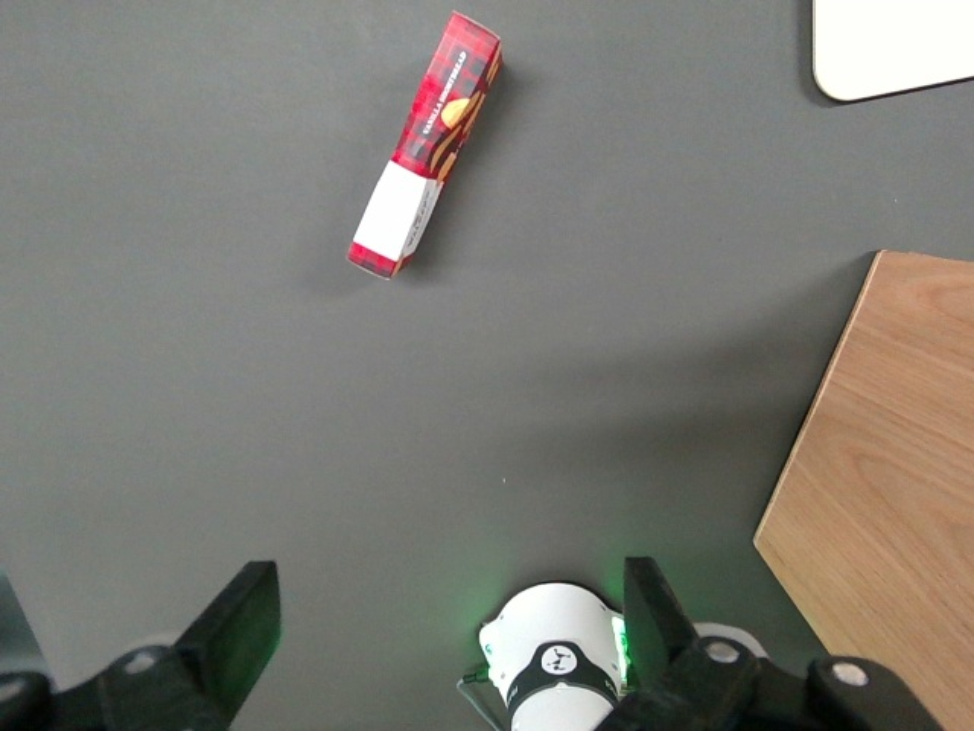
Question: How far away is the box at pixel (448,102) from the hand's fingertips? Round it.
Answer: 0.40 m

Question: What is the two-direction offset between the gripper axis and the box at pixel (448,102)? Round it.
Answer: left: 0.02 m, then up: 0.21 m

